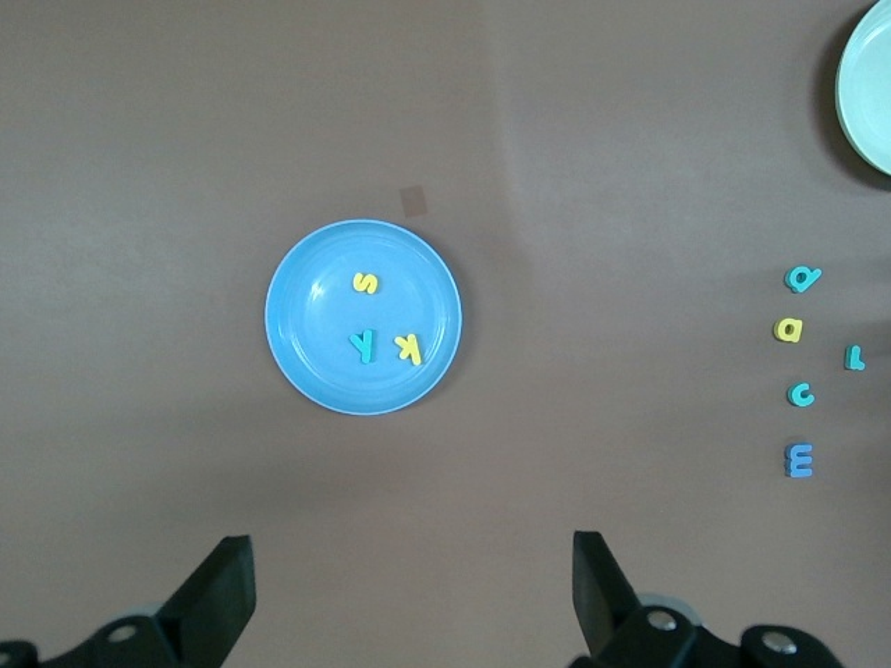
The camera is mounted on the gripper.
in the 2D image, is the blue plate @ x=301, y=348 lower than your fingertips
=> No.
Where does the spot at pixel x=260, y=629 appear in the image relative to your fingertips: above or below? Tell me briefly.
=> In the image, the spot at pixel x=260, y=629 is below the fingertips.
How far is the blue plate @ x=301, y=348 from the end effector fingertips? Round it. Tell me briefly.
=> About 43 centimeters.
